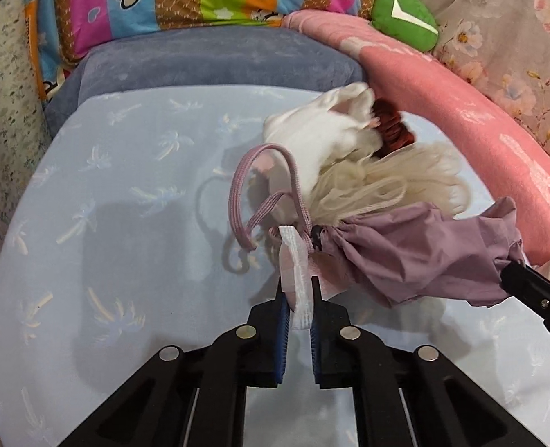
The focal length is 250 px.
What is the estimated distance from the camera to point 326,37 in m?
0.630

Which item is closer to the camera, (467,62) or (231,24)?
(231,24)

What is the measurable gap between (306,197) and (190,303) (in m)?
0.105

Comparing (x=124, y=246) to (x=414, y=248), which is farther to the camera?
(x=124, y=246)

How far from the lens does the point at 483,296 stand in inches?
4.15

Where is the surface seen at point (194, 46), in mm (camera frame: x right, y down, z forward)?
(-208, -422, 474)

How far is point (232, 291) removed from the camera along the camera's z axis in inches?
6.70

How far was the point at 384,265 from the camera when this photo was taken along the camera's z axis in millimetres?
111

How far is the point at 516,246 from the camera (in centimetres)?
10.0

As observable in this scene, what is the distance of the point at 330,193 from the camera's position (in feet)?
0.465

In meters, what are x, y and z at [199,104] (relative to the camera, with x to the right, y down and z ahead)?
(-0.105, -0.157, 0.301)

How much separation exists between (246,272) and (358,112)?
14.3 centimetres

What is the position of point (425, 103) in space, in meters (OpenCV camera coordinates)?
(0.346, -0.283, 0.464)

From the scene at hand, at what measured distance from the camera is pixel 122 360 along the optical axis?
0.416ft

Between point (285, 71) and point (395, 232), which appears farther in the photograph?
point (285, 71)

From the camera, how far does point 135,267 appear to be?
167 mm

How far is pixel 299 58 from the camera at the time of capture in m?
0.520

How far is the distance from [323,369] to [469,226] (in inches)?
3.93

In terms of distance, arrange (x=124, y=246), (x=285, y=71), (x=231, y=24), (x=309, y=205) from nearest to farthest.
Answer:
(x=309, y=205) < (x=124, y=246) < (x=285, y=71) < (x=231, y=24)

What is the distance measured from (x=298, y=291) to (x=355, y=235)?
0.043 m

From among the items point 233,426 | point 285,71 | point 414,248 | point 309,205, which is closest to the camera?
point 233,426

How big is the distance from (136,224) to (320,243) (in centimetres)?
15.0

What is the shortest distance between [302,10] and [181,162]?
900 millimetres
